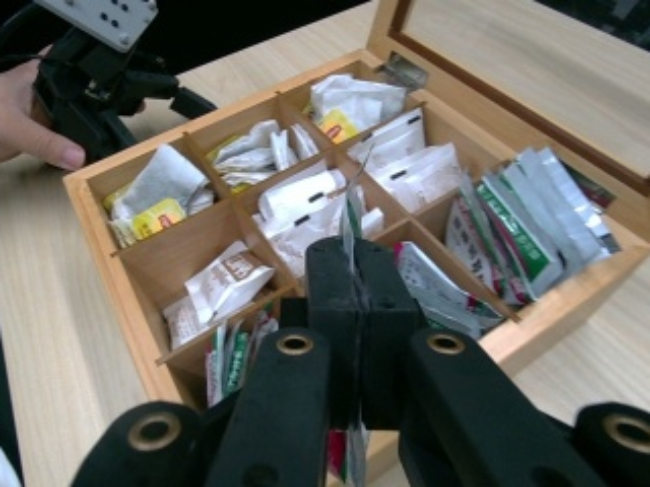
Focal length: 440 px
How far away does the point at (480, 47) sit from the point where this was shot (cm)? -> 28.2
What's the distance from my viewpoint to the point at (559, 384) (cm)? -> 25.1
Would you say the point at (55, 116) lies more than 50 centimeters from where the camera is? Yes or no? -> No.
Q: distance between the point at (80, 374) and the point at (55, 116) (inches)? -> 7.0
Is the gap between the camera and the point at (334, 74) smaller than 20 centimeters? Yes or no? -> No.
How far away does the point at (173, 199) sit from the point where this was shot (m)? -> 0.258
